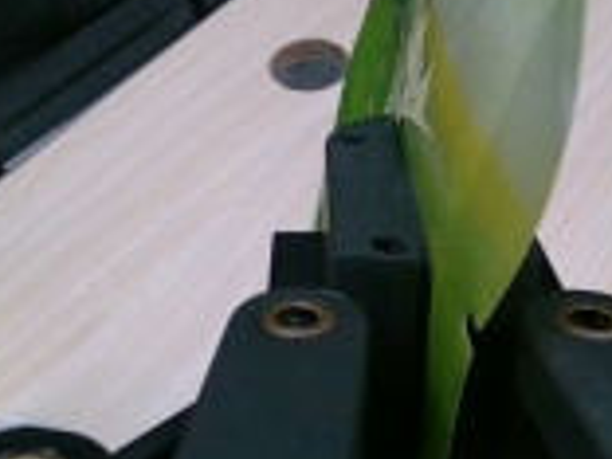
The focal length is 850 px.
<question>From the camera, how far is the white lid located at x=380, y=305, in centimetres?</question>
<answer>White lid not found</answer>
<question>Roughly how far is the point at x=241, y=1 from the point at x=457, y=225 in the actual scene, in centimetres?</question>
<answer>51.5</answer>
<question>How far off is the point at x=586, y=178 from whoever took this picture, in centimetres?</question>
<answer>45.6</answer>
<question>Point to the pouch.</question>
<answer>x=488, y=52</answer>
